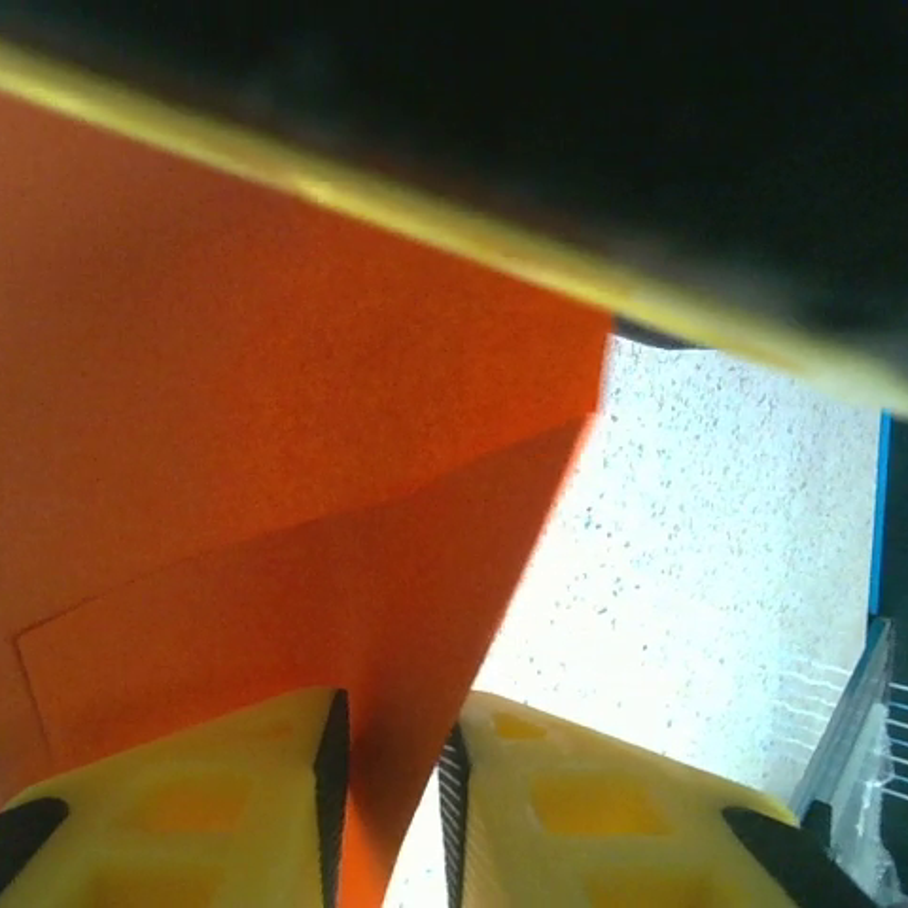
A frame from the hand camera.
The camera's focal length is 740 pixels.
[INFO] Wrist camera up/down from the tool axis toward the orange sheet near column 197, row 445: Up.
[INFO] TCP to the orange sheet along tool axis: 2.3 centimetres.
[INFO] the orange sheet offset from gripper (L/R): 2.7 centimetres to the left.
